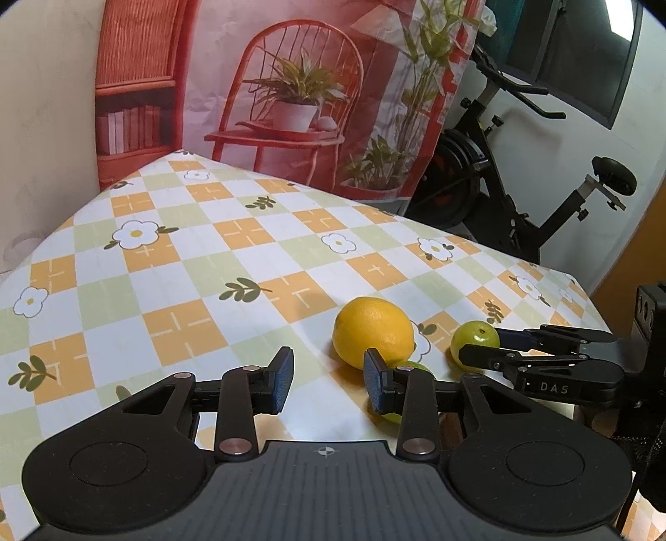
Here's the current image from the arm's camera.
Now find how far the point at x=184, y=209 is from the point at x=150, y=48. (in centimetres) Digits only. 46.2
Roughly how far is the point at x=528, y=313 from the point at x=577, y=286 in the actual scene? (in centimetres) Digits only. 32.1
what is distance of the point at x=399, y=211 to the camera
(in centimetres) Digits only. 141.7
